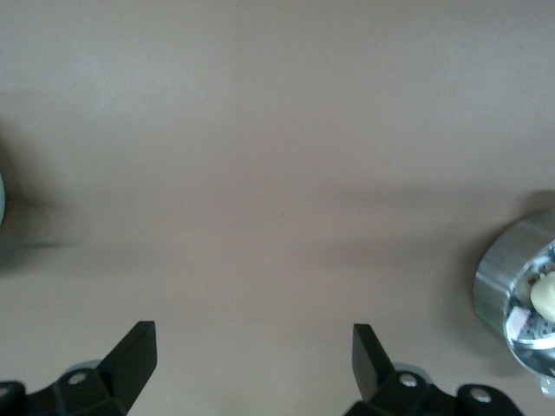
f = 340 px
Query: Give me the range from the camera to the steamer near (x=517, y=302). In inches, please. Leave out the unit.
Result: 21
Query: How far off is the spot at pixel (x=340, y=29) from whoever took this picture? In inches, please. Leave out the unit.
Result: 17
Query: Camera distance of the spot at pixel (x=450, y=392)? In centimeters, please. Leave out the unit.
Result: 57
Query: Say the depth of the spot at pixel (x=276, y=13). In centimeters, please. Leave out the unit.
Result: 42
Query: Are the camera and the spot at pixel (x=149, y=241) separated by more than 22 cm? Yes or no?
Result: yes
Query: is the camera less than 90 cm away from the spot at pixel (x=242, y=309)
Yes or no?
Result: yes
